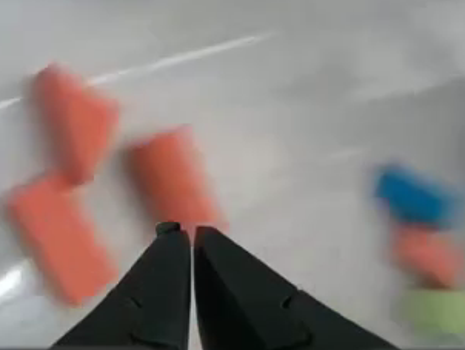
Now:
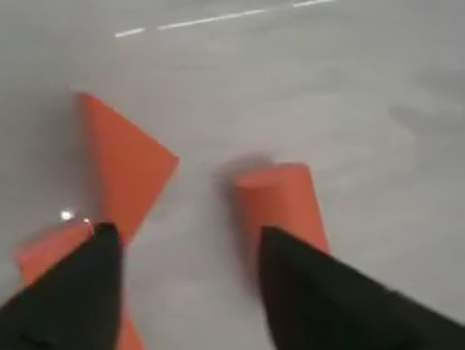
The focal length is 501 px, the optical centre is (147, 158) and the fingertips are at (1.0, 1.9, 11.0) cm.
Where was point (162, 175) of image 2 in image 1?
[108, 126]
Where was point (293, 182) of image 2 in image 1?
[181, 139]
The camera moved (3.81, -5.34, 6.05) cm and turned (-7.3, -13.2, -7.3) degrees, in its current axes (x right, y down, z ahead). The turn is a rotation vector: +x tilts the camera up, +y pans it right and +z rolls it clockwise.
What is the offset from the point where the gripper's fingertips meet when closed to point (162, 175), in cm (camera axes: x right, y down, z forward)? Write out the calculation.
In image 1: (108, 126)
Lens distortion: small
Corrected for the turn = (108, 126) rotated by (7.3, 13.2, 7.3) degrees = (233, 63)
Parallax in y = 63 - 175 = -112 px
Pixels from centre = 63 - 158 = -95 px
Depth = (focal length * move down - pixels from centre * move ahead) / parallax = (501 * (-5.34) - (-95) * 6.05) / (-112) = (-2675.34 - (-574.75)) / (-112) = -2100.59 / (-112) = 18.8 cm
Right of the camera = (x - centre x) * depth / focal length = (162 - 147) * 18.8 / 501 = 0.6 cm
Down from the camera = (y - centre y) * depth / focal length = (175 - 158) * 18.8 / 501 = 0.6 cm
From the fingertips = (right, down, depth) - fingertips = (0.6, 0.6, 18.8) - (1.0, 1.9, 11.0) = (-0.4, -1.3, 7.8) cm
Would closing now pinch that exact spot? no
